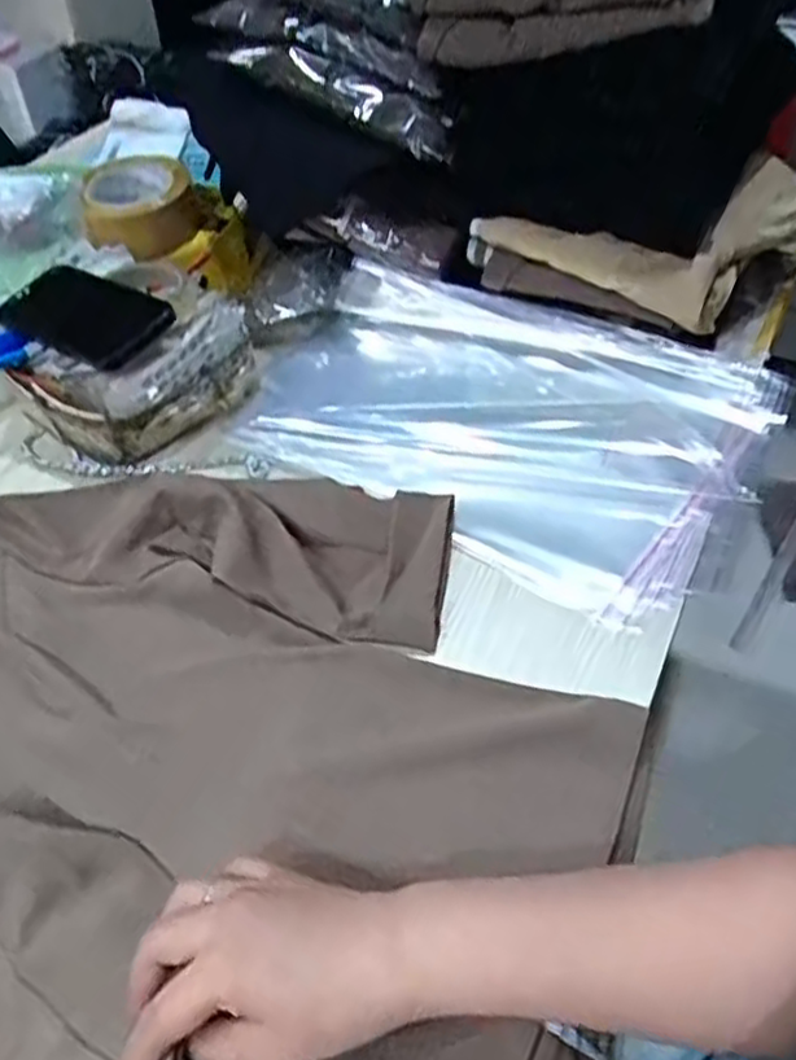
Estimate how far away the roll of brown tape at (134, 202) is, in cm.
84.9
